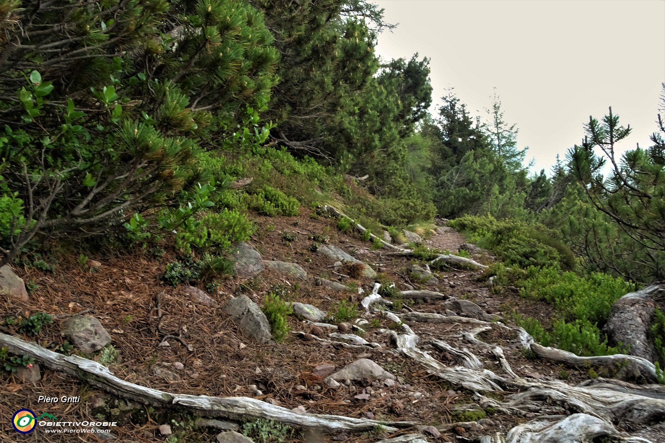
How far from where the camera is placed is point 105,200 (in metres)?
3.24

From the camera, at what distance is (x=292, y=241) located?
7.72 metres

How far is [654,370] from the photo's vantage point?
3.81 meters

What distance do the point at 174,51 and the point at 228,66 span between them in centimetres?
73

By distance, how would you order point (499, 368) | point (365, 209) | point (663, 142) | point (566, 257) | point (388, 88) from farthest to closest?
1. point (388, 88)
2. point (365, 209)
3. point (566, 257)
4. point (663, 142)
5. point (499, 368)

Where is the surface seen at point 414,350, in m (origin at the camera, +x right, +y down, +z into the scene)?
(0.93, 1.45, 4.42)

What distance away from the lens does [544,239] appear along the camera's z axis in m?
11.1

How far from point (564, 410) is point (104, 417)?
343cm

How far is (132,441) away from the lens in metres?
2.45

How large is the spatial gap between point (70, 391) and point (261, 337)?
5.71ft

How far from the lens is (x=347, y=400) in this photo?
130 inches

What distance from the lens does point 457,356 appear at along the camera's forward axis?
436 cm

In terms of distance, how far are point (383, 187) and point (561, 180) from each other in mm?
17057

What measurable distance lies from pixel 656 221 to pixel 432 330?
3.37 m

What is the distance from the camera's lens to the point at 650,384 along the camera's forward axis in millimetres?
3607

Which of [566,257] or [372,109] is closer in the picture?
[566,257]

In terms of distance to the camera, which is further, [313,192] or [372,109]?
[372,109]

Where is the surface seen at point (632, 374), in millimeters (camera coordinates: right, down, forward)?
(2952, 1510, 3855)

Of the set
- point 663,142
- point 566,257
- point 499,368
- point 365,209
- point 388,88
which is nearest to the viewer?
point 499,368

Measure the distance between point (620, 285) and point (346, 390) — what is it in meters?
5.26

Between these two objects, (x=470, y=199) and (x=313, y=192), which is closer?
(x=313, y=192)

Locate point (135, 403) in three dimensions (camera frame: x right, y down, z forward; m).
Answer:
(-1.37, 1.27, 2.72)

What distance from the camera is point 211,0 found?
3.40 meters
